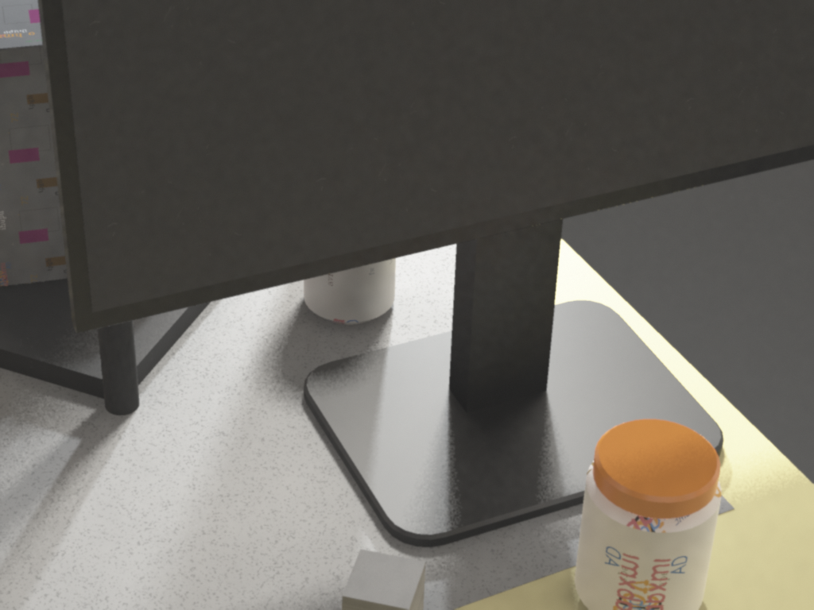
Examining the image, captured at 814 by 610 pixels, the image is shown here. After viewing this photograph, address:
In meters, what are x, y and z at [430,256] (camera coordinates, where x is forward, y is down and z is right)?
(1.221, -0.034, 0.016)

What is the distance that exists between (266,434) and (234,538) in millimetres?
90

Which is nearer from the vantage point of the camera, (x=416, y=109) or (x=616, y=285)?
(x=416, y=109)

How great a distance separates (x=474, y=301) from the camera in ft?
3.35

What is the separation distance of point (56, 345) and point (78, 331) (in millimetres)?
207

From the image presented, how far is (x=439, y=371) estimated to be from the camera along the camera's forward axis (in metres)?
1.10

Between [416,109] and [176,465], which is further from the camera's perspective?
[176,465]

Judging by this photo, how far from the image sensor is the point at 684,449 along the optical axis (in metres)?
0.92

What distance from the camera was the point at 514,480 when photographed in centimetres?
102.3

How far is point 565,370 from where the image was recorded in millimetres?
1107

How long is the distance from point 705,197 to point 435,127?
1.76 metres

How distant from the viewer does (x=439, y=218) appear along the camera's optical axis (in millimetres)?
962

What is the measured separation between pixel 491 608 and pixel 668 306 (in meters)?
1.49

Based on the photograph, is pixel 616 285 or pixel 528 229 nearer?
pixel 528 229

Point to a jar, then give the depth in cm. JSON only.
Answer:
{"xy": [648, 519], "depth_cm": 89.4}

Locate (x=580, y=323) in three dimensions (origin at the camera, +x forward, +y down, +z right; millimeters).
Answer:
(1146, 12, 112)

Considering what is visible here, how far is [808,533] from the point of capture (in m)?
1.01

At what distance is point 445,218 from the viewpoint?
37.94 inches
